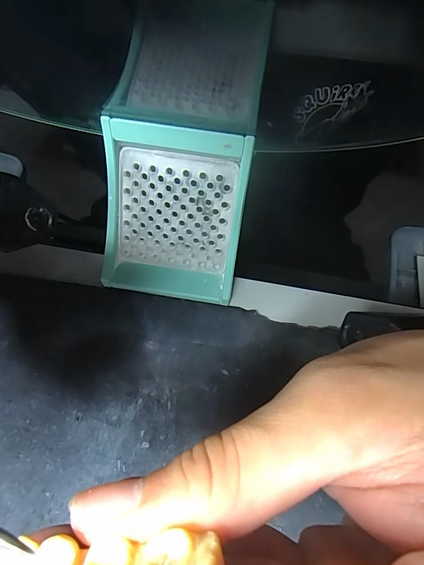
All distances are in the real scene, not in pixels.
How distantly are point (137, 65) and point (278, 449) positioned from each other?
196mm

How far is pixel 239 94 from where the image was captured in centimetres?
17.5

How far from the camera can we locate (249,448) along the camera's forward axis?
0.224 ft

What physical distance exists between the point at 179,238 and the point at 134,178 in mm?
40

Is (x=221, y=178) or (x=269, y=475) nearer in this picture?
(x=269, y=475)

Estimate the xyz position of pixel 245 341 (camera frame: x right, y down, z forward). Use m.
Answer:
(0.019, 0.033, 0.183)

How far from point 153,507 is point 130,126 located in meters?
0.156

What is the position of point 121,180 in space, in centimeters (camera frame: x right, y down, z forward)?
(-4.9, -5.6, 17.9)

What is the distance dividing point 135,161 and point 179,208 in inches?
1.31

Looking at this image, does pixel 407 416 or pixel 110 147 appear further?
pixel 110 147

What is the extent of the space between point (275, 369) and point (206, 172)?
0.363ft

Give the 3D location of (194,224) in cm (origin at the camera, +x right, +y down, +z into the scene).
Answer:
(-1.0, -3.3, 18.6)

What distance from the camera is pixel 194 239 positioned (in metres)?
0.190

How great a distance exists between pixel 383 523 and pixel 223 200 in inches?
5.94

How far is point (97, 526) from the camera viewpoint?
62mm

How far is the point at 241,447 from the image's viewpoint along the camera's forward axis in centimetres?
6.9

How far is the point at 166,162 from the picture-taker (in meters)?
0.174

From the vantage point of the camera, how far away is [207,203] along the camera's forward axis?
0.181 meters

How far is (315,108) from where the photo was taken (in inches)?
8.47

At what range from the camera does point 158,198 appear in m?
0.182

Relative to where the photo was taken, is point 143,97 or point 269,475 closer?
point 269,475
